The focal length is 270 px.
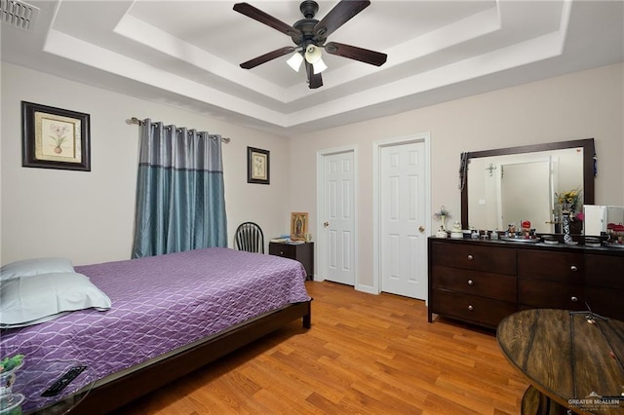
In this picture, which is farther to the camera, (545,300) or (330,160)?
(330,160)

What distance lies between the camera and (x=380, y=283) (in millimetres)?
3828

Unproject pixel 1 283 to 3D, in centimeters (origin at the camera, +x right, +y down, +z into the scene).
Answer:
(-177, 44, 153)

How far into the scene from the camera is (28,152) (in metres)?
2.35

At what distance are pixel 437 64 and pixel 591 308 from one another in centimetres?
247

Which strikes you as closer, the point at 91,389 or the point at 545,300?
the point at 91,389

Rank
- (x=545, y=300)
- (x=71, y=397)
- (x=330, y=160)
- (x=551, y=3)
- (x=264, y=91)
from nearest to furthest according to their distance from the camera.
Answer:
(x=71, y=397)
(x=551, y=3)
(x=545, y=300)
(x=264, y=91)
(x=330, y=160)

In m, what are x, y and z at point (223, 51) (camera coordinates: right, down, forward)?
(-0.91, -1.61, 2.76)

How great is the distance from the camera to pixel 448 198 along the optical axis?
317cm

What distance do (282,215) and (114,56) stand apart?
3037 mm

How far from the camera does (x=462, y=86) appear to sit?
2750mm

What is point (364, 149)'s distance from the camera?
3.87 metres

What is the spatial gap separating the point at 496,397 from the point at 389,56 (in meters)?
2.97

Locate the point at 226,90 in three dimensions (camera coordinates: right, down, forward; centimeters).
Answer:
(-103, -143, 326)

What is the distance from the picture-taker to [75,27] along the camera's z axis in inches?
82.7

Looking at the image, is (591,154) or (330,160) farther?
(330,160)

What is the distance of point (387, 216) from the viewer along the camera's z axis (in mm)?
3789

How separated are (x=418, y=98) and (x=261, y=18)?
2038 mm

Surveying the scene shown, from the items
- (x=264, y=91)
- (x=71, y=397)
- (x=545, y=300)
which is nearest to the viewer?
(x=71, y=397)

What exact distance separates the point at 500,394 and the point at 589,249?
1.30m

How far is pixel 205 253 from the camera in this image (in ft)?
9.89

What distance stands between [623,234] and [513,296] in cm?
93

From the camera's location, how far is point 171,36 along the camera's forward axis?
249 cm
